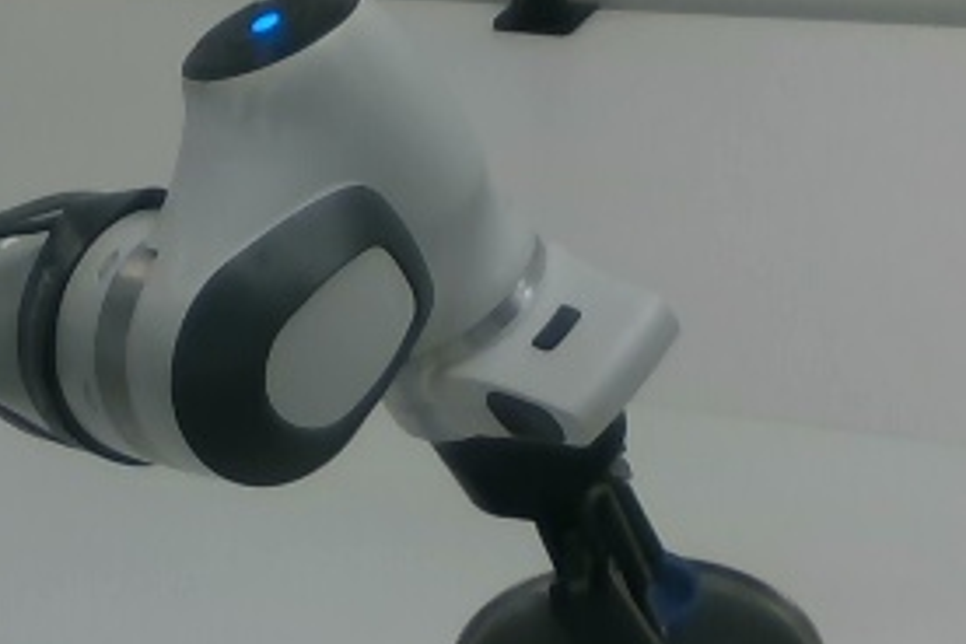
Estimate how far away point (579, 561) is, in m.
0.851
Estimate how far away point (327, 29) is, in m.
0.732
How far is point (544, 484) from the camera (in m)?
0.843
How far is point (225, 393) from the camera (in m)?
0.717
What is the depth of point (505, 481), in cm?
84.4
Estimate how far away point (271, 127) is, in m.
0.730
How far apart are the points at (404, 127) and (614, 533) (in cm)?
21.8
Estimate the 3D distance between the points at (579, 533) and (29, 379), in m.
0.235
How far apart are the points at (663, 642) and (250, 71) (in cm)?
30.8
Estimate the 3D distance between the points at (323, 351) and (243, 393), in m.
0.033
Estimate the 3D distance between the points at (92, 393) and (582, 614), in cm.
22.5
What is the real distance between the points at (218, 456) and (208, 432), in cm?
1.1
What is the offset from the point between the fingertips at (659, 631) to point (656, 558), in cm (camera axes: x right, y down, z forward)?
0.4, -3.1, 2.6
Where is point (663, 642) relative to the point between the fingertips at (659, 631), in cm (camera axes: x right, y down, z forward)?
-1.2, -0.1, -6.7
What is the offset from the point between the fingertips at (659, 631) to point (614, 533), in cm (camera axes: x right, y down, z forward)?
-3.2, -4.6, -6.9
